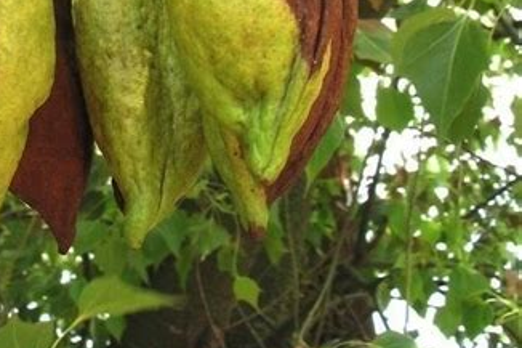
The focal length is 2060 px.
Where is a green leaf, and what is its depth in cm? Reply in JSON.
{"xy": [441, 61], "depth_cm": 55.7}
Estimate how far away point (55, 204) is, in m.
0.40
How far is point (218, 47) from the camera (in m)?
0.34
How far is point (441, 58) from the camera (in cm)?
55.8
